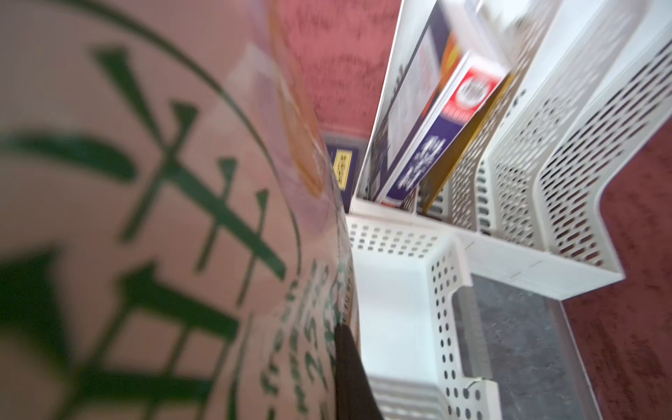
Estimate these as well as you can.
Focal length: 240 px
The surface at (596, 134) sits 0.350 m from the camera.
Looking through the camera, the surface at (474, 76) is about 0.195 m away.
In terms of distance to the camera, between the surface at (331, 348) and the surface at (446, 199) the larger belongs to the surface at (446, 199).
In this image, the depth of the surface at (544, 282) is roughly 0.321 m.
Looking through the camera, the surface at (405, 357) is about 0.290 m away.
